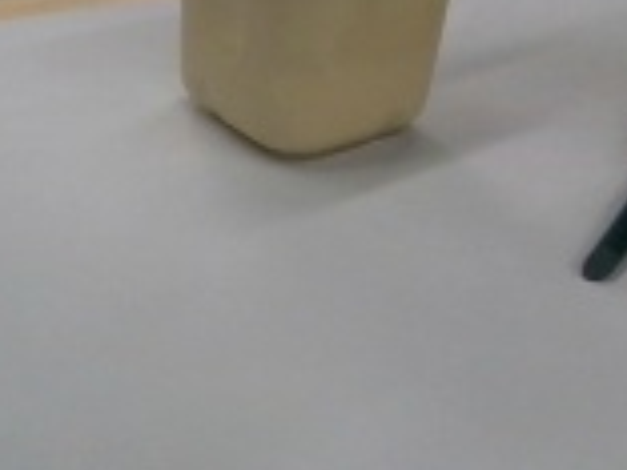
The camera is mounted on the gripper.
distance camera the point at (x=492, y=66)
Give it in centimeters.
Depth: 43.8 centimeters.
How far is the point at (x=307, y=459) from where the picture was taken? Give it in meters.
It's 0.206 meters away.
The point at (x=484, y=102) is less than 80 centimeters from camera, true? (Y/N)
Y
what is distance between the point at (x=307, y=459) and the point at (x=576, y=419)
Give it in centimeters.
Roughly 7.3 centimeters.
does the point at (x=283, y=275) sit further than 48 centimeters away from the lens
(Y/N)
N
